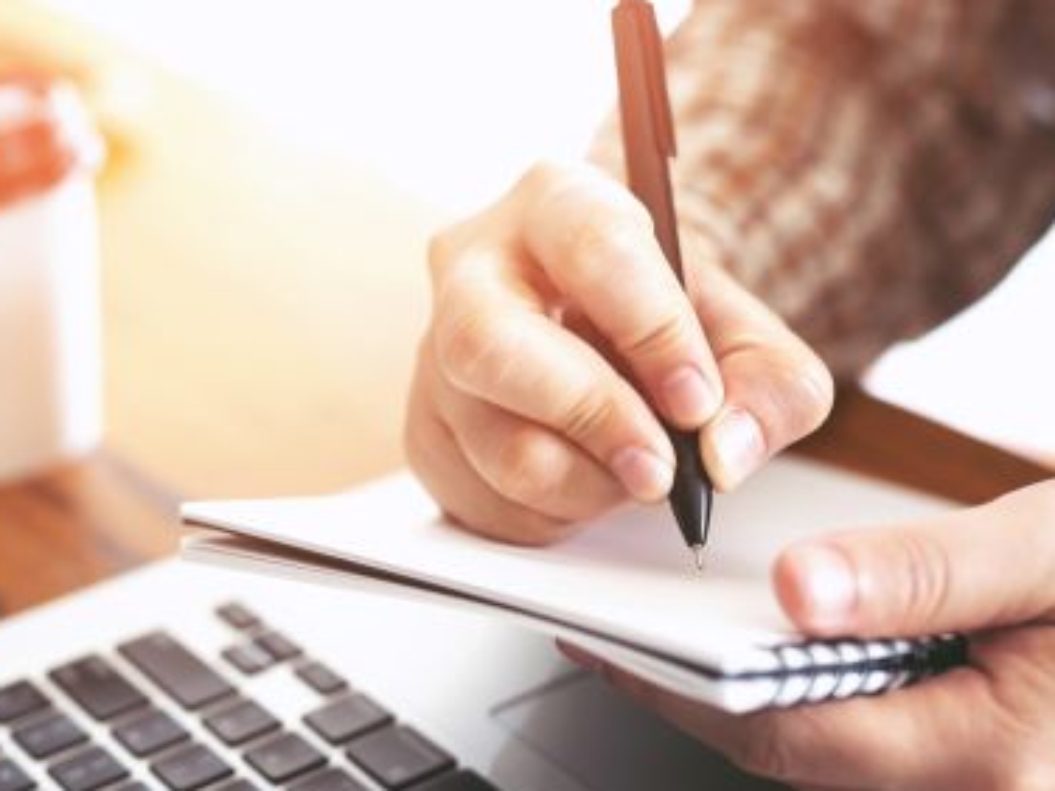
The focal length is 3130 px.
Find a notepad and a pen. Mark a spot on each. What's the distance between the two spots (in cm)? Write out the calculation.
Notepad: pixel (610, 576), depth ≈ 66.1 cm
Pen: pixel (663, 217), depth ≈ 72.3 cm
Gap in the image plane ≈ 8.1 cm
Depth gap = 72.3 - 66.1 = 6.2 cm
Straight-line distance = √(gap in the image plane² + depth gap²) = √(8.1² + 6.2²) = 10.2 cm
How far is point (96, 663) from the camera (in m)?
0.741
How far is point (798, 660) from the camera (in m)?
0.596
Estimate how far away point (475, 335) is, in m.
0.709
